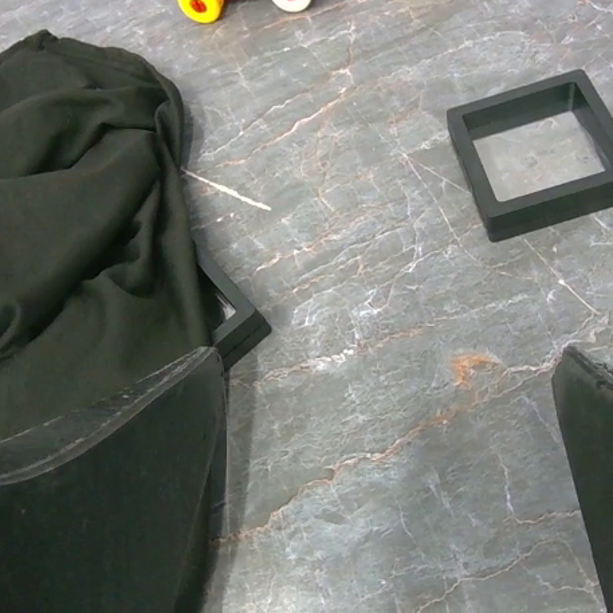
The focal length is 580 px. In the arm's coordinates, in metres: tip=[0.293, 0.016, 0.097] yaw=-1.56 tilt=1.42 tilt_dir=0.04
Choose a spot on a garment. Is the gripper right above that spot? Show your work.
Garment: pixel (18, 297)
Where the gripper would land: (433, 449)
Offset right in the image ≈ -0.158 m
Offset up in the image ≈ 0.056 m
Image right, in the arm's axes = (cos(yaw), sin(yaw)) = (cos(-1.56), sin(-1.56)) = (0.011, -1.000)
Image up, in the arm's axes = (-sin(yaw), cos(yaw)) = (1.000, 0.011)
Move = offset right · image right + offset up · image up = -0.158 · (0.011, -1.000) + 0.056 · (1.000, 0.011) = (0.054, 0.159) m
Target = tip + move = (0.293, 0.016) + (0.054, 0.159) = (0.347, 0.175) m
Length of the move = √(0.054² + 0.159²) = 0.168 m
Lined up (within 0.02 m)? 0.168 ≥ 0.02, so no
